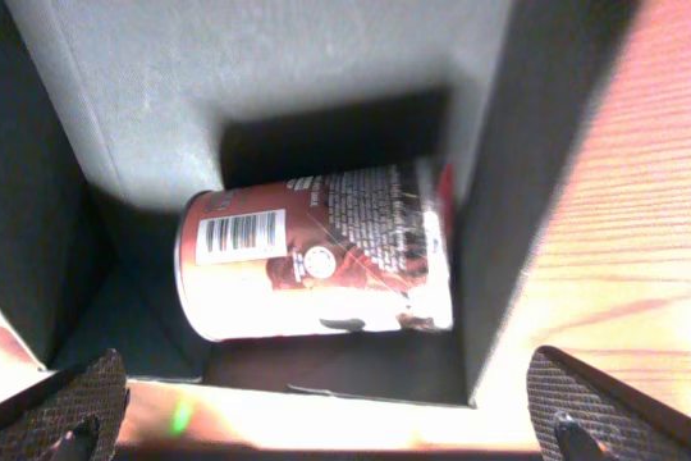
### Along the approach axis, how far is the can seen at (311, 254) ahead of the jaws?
6.1 centimeters in the pointing direction.

